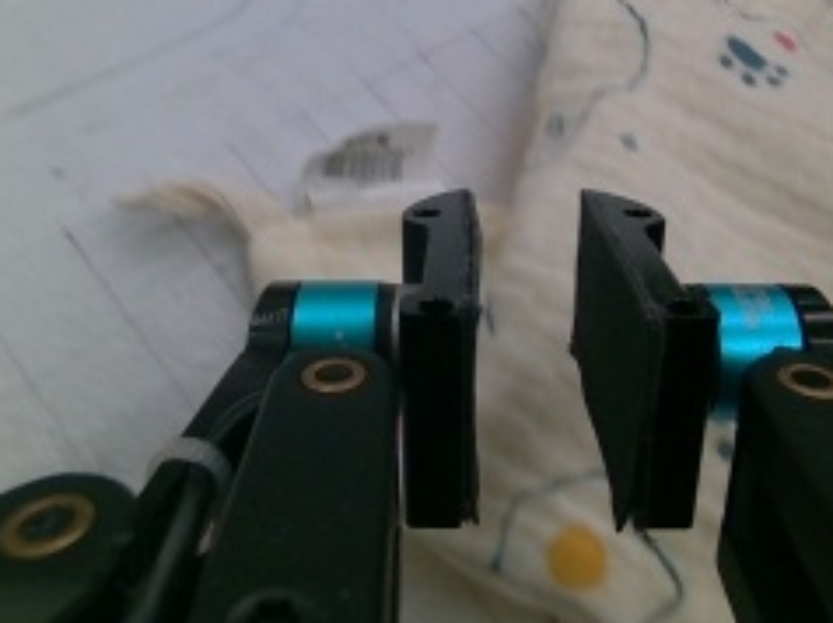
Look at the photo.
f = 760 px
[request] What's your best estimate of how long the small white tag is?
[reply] approximately 30 millimetres
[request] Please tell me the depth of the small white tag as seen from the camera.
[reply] approximately 180 millimetres
